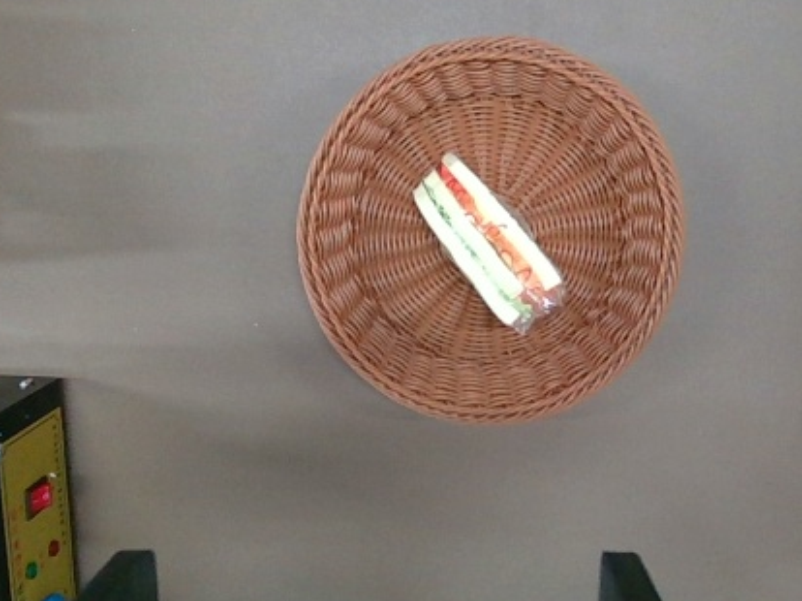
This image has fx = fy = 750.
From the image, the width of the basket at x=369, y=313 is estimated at 29.1 centimeters.
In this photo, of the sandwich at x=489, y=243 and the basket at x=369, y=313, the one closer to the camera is the sandwich.
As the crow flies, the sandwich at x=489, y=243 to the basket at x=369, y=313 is 13.6 centimeters.
